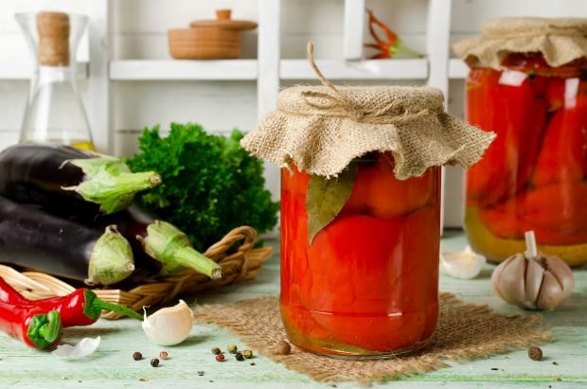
**Please estimate the real-world length of the pickled red pepper in jar seen at (361, 211), taking its longest visible dimension.**
14.7 cm, roughly.

**Measured side to side, is the second glass jar seen at (529, 159) larger than 10 cm?**
No.

**How long would the burlap mat seen at (444, 344) be if I held it up to a ruler?**
Roughly 21.6 cm.

**Could you check which is nearer to the camera, the burlap jar cover seen at (364, 129) or the parsley bunch seen at (204, 182)?**
The burlap jar cover is nearer the lens.

**Can you tell whether the glass jar seen at (364, 264) is broader than 4 cm?**
Yes.

**What would you say the width of the pickled red pepper in jar seen at (361, 211) is?**
Looks like 8.6 cm.

**Estimate depth: the burlap mat seen at (444, 344).**
72.5 cm, roughly.

